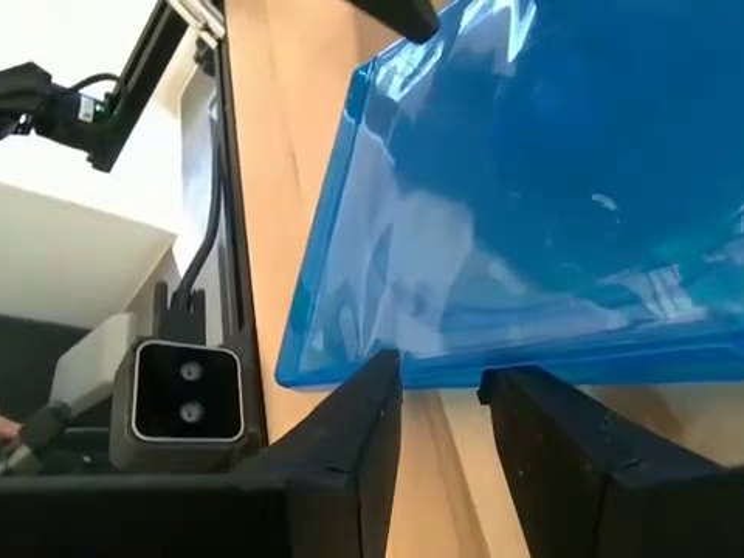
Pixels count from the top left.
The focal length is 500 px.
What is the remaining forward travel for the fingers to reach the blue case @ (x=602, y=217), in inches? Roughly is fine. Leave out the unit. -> 1
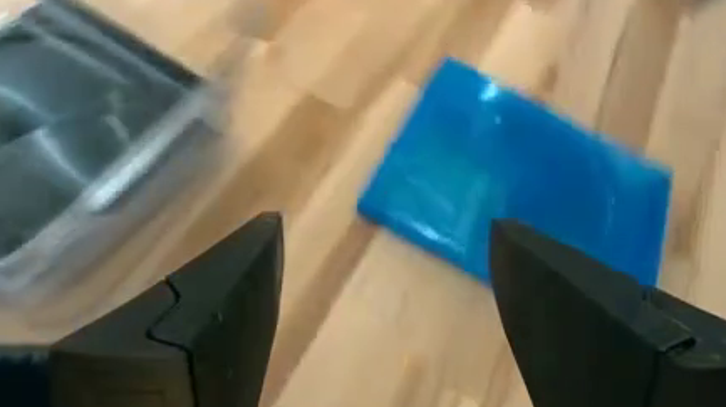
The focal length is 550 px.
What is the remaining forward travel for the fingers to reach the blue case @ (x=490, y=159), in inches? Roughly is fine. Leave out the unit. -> 9
